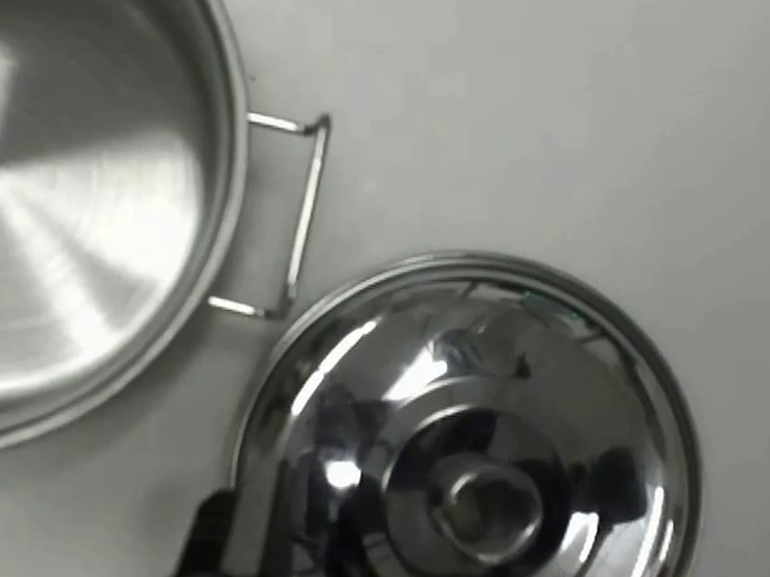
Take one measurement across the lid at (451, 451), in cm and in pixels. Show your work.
True span ≈ 9.2 cm
Endpoints: (271, 364), (685, 565)
Span in the image = √((685 - 271)² + (565 - 364)²) = 460 px
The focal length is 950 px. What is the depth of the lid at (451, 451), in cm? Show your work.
Distance = focal length × true span / span in the image = 950 × 9.2 / 460 = 19.0 cm
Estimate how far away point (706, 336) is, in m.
0.193
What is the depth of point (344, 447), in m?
0.183
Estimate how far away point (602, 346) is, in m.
0.189
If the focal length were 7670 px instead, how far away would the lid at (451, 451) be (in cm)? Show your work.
Distance = focal length × true span / span in the image = 7670 × 9.2 / 460 = 153.4 cm
